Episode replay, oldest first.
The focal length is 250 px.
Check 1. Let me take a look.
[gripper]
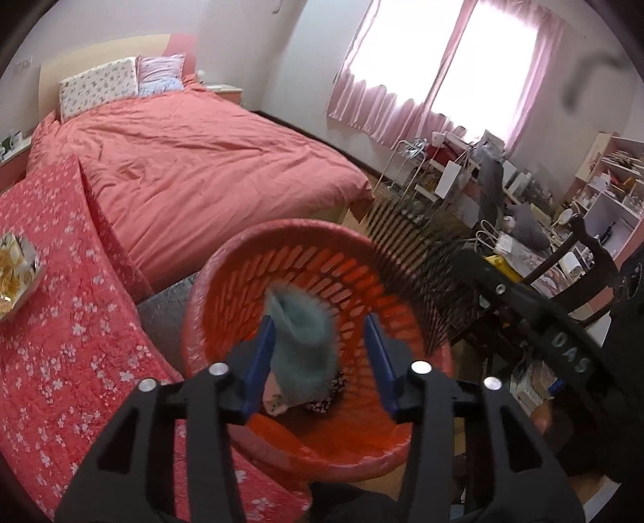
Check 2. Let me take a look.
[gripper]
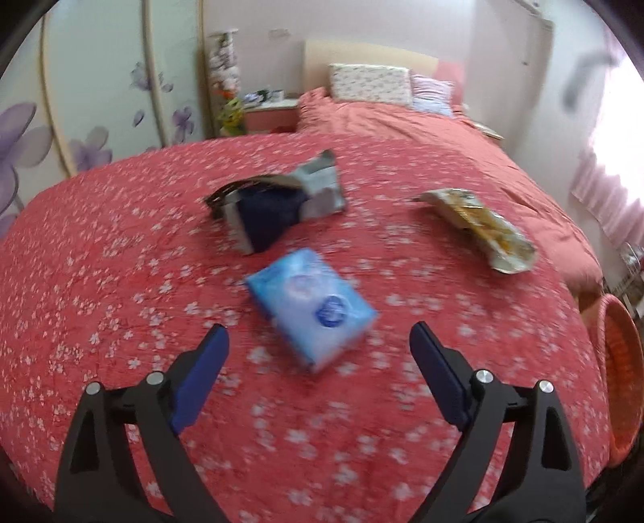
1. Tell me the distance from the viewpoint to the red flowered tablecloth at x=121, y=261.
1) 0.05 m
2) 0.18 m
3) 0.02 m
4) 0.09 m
2
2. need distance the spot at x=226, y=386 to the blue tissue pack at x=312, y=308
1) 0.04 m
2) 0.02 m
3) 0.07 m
3
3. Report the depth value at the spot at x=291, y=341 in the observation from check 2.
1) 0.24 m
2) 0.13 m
2
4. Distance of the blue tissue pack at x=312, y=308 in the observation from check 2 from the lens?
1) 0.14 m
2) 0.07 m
1
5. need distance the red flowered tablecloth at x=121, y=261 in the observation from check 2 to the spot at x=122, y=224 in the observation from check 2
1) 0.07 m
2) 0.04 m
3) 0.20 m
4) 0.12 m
1
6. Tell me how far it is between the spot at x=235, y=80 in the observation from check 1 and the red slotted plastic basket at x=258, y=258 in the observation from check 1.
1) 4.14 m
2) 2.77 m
2
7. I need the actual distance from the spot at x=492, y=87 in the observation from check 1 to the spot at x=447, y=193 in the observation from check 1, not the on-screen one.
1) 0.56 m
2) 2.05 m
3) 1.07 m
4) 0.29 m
3
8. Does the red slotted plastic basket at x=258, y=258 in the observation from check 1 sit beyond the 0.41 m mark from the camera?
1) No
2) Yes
1
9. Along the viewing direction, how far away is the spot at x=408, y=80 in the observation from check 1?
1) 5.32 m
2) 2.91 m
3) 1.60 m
3
